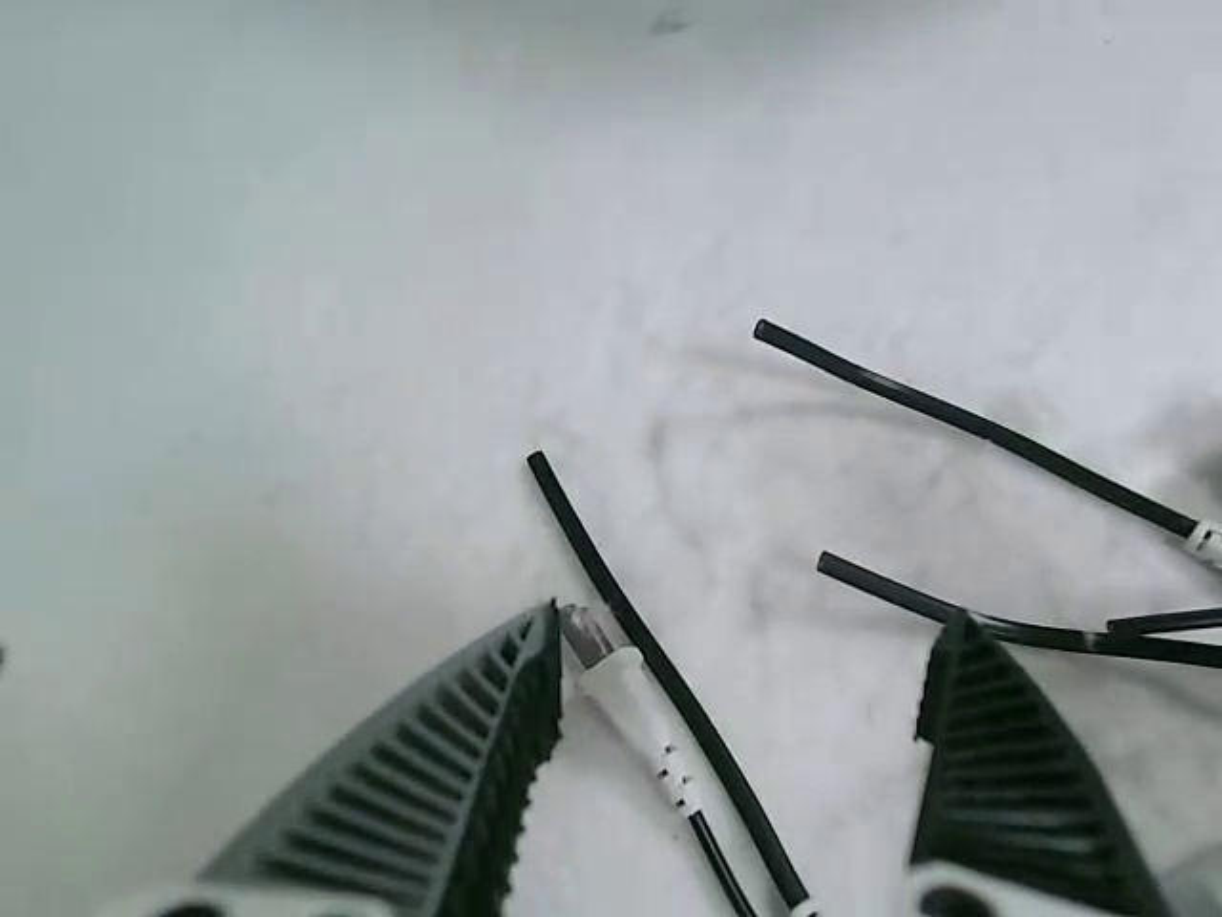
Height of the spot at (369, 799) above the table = 5 inches
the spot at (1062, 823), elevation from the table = 5 inches
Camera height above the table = 8 inches
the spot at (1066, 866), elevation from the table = 5 inches
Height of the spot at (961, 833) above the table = 4 inches
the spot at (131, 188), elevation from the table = 0 inches
